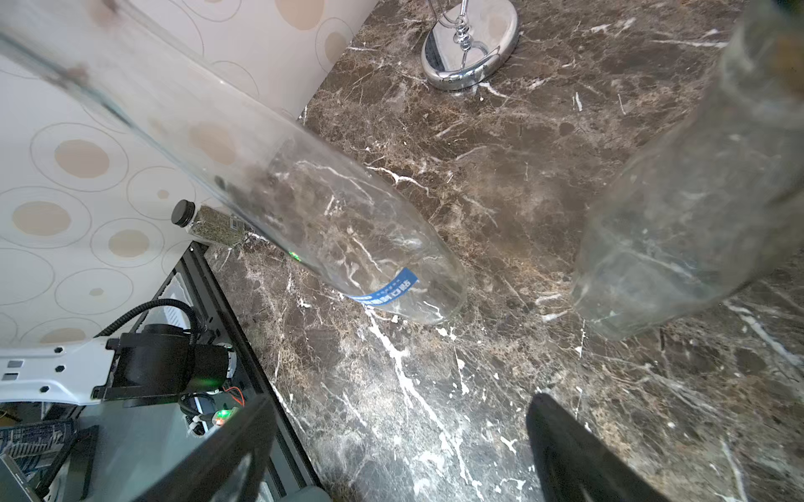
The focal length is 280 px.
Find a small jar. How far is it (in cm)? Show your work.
Pixel: (210, 225)
Edges: (201, 241), (215, 209)
Size in pixels = √((215 − 201)² + (241 − 209)²) = 35 px
Actual size ≈ 6.0 cm
Distance = focal length × actual size ÷ size in pixels = 280 × 6.0 ÷ 35 = 48.0 cm
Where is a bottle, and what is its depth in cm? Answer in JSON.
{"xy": [693, 224], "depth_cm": 8.9}
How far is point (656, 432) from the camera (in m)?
0.218
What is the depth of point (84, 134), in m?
0.441
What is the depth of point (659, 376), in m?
0.227
